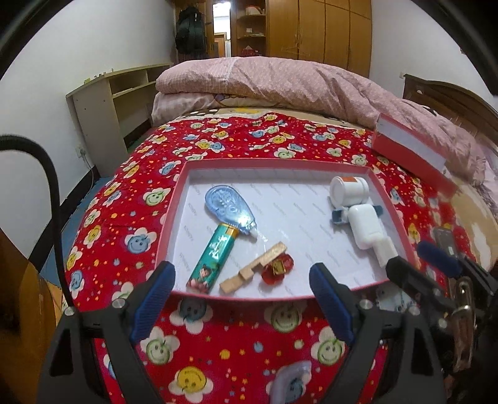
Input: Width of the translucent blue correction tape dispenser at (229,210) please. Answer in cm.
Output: 3.9
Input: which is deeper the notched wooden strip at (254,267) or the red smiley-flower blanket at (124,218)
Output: red smiley-flower blanket
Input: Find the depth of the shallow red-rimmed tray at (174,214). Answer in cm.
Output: 20.7
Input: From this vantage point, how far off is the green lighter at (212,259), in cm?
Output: 18.0
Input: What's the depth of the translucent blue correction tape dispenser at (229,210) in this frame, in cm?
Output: 21.8
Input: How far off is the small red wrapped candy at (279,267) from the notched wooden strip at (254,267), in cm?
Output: 2.4
